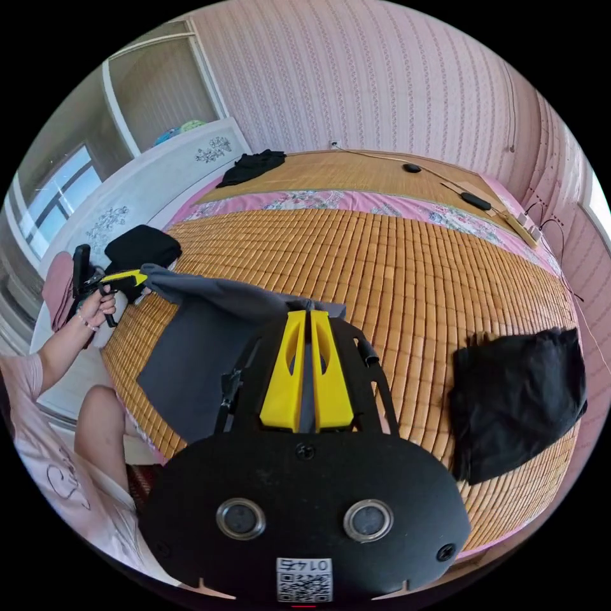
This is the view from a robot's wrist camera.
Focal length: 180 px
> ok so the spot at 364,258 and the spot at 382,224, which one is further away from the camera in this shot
The spot at 382,224.
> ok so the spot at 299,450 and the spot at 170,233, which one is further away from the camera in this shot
The spot at 170,233.
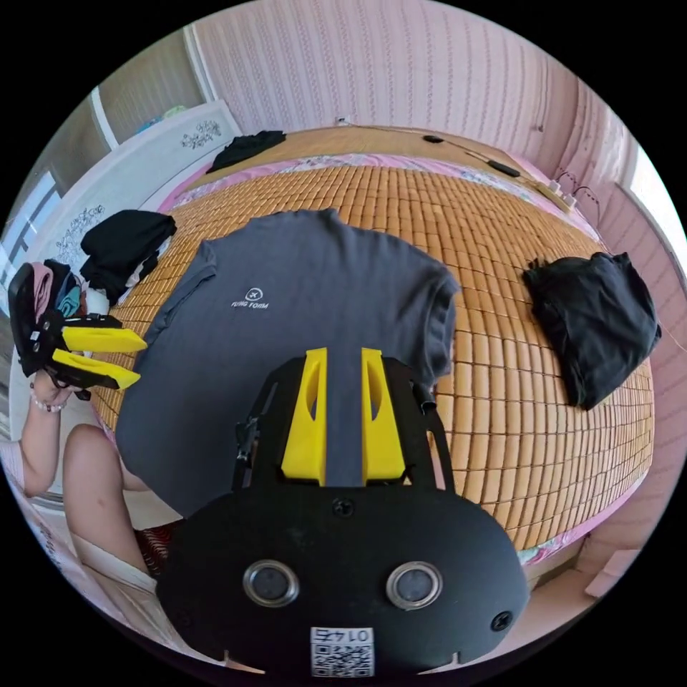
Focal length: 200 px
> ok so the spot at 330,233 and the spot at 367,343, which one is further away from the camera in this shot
The spot at 330,233.
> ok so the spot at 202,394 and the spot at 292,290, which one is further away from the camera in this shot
The spot at 292,290.
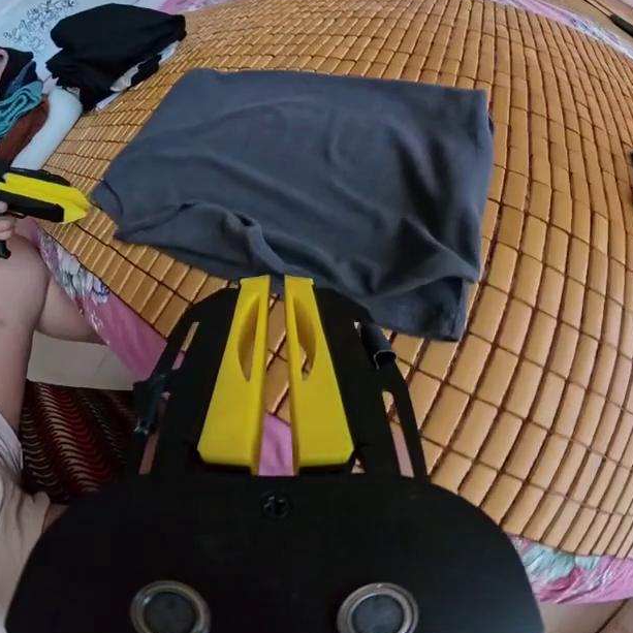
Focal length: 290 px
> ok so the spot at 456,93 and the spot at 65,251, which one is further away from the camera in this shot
The spot at 65,251.
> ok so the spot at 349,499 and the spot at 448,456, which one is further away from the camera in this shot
The spot at 448,456.
